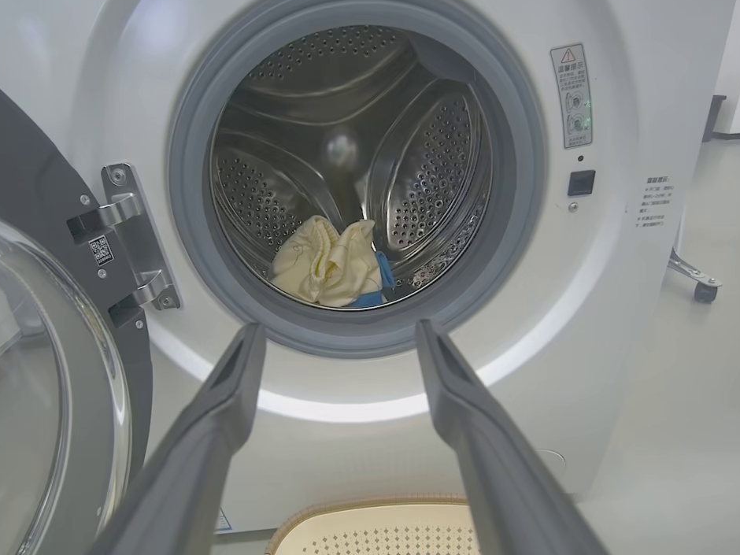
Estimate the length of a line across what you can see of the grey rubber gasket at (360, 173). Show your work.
Real size ≈ 32.5 cm
Edges: (167, 173), (544, 173)
Apparent size = 544 - 167 = 377 px
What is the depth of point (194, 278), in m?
0.382
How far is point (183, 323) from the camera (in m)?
0.399
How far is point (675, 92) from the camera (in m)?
0.279
